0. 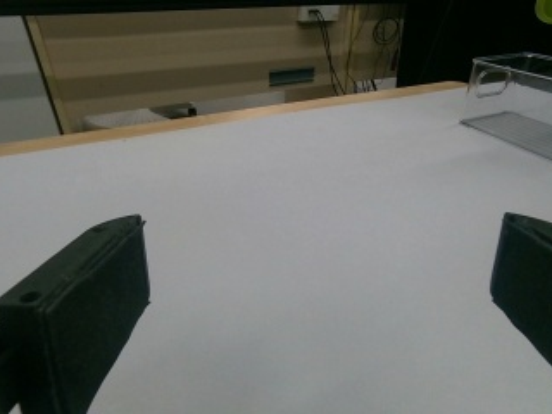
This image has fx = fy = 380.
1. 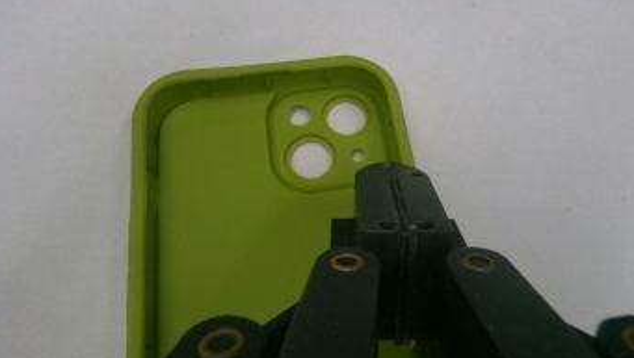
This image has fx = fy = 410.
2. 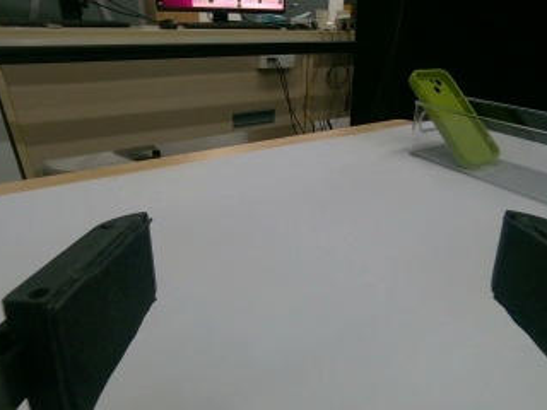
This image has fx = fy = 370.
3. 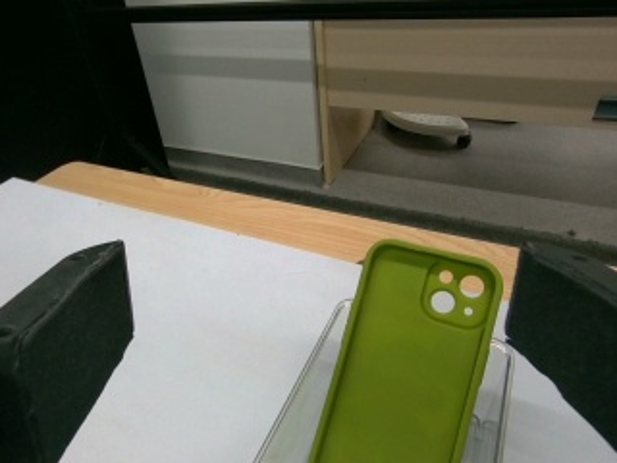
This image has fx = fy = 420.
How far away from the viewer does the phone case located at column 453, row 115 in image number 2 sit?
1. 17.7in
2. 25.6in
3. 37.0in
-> 1
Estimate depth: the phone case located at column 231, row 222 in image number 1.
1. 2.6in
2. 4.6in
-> 2
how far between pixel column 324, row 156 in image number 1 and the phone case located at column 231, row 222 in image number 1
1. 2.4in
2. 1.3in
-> 2
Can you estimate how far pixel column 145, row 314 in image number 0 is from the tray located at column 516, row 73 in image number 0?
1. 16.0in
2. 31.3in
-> 1
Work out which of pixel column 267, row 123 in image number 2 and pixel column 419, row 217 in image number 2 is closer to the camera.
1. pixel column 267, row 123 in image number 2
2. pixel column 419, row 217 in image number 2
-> 2
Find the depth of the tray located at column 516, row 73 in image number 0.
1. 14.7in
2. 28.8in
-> 1
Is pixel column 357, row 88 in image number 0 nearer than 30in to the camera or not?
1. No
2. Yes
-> 1
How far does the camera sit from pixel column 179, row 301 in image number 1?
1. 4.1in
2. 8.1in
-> 1
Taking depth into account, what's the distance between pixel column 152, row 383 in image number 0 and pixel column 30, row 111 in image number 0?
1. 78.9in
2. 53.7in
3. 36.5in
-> 2
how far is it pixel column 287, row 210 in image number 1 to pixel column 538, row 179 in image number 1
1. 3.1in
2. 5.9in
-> 1
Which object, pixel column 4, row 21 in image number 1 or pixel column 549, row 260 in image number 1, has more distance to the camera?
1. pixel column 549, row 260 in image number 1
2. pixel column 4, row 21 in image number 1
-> 2
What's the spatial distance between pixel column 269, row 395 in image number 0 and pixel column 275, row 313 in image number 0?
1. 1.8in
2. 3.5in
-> 1
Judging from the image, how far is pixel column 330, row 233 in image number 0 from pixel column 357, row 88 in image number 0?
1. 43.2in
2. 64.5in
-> 2
